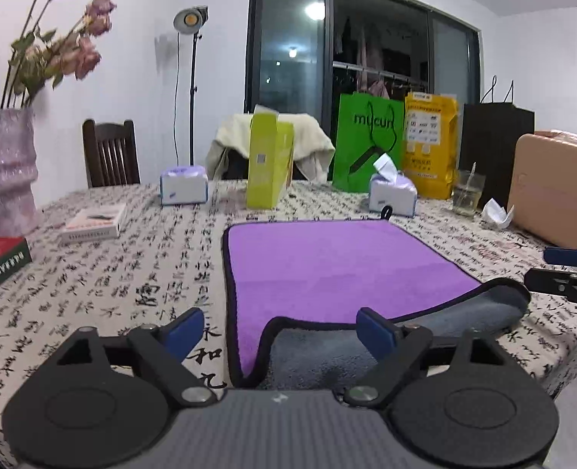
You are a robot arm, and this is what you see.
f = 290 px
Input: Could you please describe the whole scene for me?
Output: A speckled table stands in a room with white walls, with a purple mat edged in black lying on it and one side folded over to show a grey underside. Black gripper parts with blue tips reach in from the bottom of the view. Around the mat are tissue packs, a yellow-green carton, green and yellow bags and a vase of pink flowers, with a dark wooden chair and a wardrobe behind.
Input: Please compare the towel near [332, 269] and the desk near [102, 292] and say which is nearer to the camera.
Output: The desk is the nearer one.
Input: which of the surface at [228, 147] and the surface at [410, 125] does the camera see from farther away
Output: The surface at [228, 147], it's more distant.
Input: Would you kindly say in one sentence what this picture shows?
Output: It shows a robot's black grippers with blue tips at a speckled table, where a purple mat lies partly folded among bags, tissue packs and other household items.
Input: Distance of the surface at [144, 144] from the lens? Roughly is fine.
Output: Approximately 137 cm.
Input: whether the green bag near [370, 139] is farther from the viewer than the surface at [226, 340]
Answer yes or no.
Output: yes
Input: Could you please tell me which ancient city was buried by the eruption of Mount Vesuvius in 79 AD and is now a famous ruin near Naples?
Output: That city was Pompeii.
